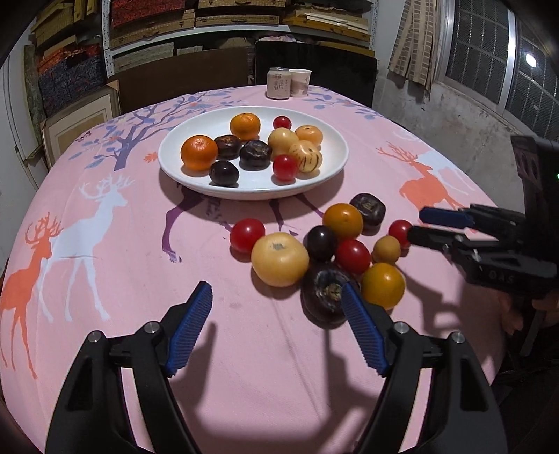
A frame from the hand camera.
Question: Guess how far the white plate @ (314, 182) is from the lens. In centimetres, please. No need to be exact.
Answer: About 20 centimetres from the camera.

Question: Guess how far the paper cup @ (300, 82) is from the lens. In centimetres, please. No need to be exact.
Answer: About 50 centimetres from the camera.

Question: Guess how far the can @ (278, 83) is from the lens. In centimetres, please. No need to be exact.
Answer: About 48 centimetres from the camera.

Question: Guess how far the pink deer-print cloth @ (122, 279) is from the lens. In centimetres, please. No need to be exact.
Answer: About 15 centimetres from the camera.

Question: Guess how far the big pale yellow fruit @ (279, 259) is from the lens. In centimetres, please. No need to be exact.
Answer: About 15 centimetres from the camera.

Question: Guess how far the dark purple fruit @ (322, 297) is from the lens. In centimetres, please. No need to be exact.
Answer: About 14 centimetres from the camera.

